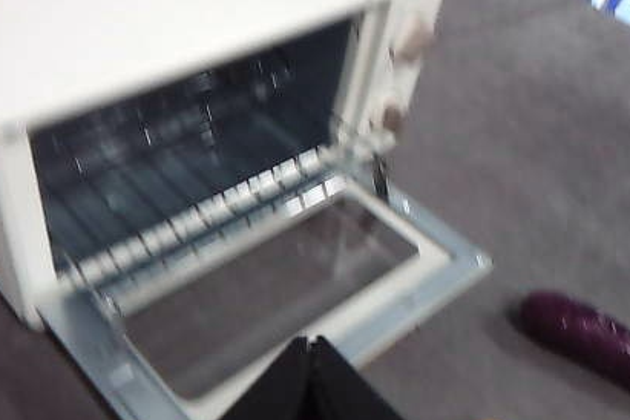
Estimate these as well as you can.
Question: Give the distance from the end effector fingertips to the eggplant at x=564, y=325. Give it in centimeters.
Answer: 44.8

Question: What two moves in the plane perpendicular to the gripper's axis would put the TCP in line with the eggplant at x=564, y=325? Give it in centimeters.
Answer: right by 19.1 and down by 18.7

